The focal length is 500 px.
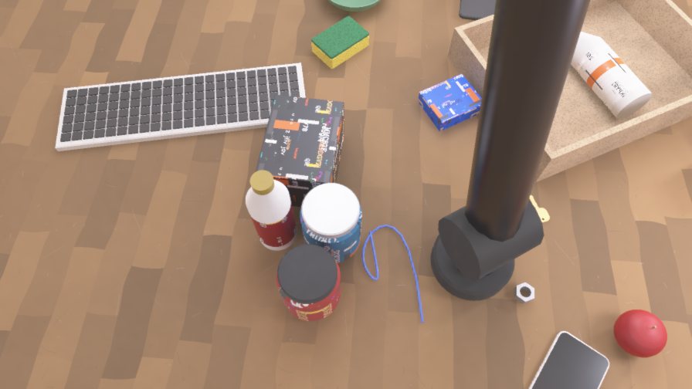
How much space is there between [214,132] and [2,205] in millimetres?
358

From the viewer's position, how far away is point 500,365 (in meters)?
0.70

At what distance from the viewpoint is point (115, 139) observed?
0.86m

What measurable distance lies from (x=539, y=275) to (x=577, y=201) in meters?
0.15

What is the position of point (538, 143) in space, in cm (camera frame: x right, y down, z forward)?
(18.7, -4.9, 48.6)

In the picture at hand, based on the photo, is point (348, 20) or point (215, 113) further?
point (348, 20)

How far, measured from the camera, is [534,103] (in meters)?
0.44

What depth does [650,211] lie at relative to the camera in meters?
0.81

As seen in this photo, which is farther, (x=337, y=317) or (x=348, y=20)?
(x=348, y=20)

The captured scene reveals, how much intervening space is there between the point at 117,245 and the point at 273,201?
0.30 m

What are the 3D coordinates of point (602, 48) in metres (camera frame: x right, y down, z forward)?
(0.451, -0.258, 0.881)

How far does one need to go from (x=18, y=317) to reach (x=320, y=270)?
1.507ft

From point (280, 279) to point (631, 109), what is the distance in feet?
2.21

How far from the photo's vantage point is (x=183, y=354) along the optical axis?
70.8 centimetres

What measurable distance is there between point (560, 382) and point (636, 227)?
0.29 metres

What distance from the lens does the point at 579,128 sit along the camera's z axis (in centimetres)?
88.1

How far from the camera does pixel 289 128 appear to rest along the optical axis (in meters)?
0.77

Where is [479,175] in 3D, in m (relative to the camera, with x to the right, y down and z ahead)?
(0.145, -0.021, 0.544)

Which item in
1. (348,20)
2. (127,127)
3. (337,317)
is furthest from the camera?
(348,20)

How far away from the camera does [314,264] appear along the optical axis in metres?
0.67

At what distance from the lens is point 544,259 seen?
77.2cm

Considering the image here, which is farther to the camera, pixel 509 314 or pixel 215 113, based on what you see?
pixel 215 113

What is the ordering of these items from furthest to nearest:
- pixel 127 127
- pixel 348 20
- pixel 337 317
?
1. pixel 348 20
2. pixel 127 127
3. pixel 337 317
